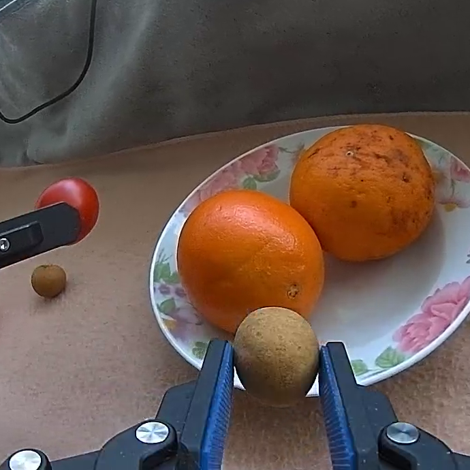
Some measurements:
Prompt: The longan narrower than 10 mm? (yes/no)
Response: No

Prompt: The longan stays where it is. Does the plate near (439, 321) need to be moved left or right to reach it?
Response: left

